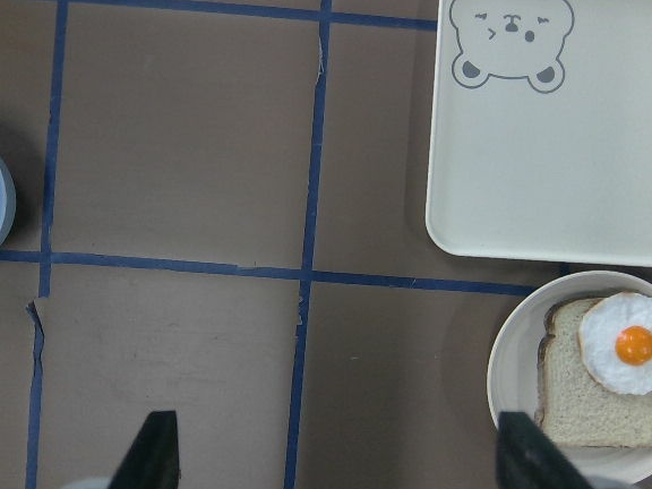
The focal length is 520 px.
Question: Could you work out how far sideways the hand must move to line up with the bread (cm)? Number only. Count right as positive.
Answer: 24.8

Question: Sideways move to line up with the plate seen at (512, 389), please. (Unit: cm) Number only. Count right as positive.
Answer: 19.1

Question: What is the depth gap between the gripper fingertips and the bread, along the approach direction only (cm)? Number only.
Answer: 30.0

Question: how far forward must the claw go to be level with the plate seen at (512, 389)
(Unit: cm) Number only.
Answer: 31.5

